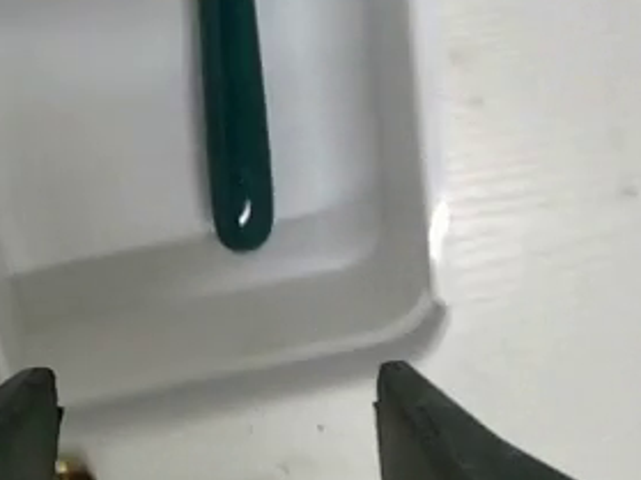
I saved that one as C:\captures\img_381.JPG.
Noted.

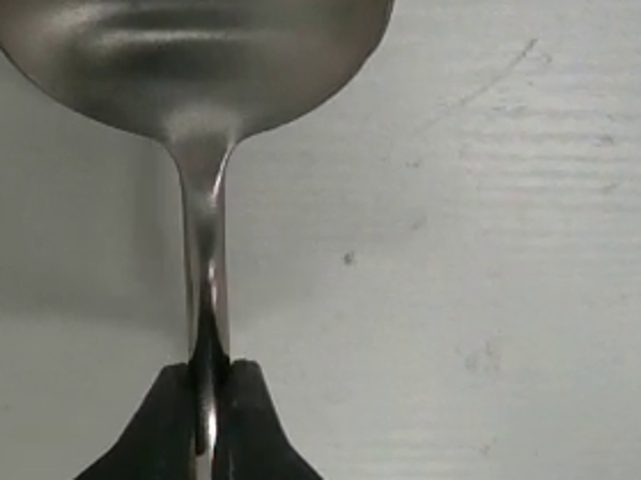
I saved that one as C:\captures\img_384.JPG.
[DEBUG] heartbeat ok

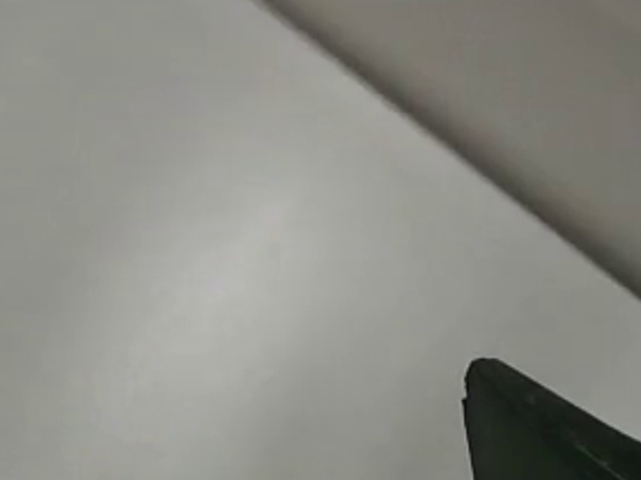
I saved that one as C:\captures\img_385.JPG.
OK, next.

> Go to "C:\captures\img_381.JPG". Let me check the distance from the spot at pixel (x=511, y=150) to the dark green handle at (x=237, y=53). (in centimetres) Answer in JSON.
{"answer_cm": 8.1}
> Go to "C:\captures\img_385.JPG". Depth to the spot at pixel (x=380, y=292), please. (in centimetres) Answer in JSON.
{"answer_cm": 37.5}
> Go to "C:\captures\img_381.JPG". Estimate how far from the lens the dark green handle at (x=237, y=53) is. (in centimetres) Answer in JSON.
{"answer_cm": 20.1}
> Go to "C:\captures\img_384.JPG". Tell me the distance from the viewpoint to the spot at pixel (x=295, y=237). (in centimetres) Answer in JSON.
{"answer_cm": 15.2}
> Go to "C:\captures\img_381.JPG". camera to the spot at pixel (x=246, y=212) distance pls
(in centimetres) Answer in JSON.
{"answer_cm": 21.5}
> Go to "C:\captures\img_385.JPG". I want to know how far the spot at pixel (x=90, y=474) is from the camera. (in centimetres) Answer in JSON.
{"answer_cm": 36.5}
